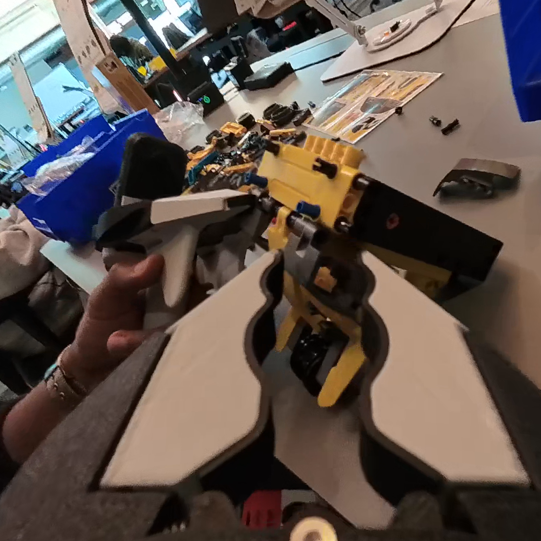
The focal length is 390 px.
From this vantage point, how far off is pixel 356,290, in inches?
5.9

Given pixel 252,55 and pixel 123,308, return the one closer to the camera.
pixel 123,308

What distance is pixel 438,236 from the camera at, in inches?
6.7

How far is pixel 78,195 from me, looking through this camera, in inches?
30.5

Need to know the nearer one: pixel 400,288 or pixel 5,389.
pixel 400,288

